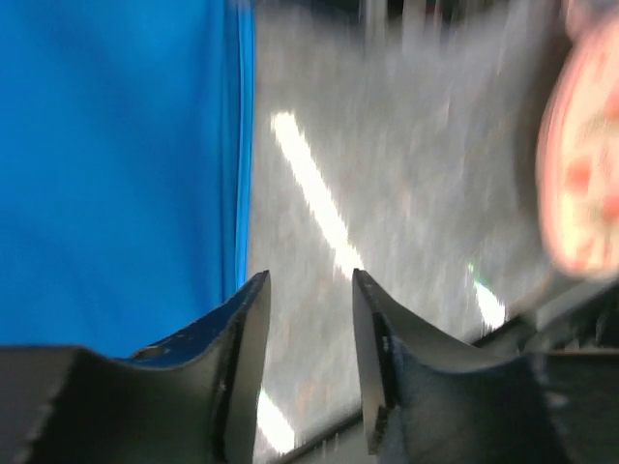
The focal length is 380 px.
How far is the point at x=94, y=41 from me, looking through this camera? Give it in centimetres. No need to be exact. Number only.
19
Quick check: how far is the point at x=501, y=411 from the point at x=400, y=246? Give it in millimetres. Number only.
239
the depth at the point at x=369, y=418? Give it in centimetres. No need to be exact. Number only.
10
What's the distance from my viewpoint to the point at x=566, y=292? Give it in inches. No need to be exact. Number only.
13
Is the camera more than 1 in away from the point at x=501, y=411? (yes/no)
yes
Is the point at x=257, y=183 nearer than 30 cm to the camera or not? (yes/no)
yes
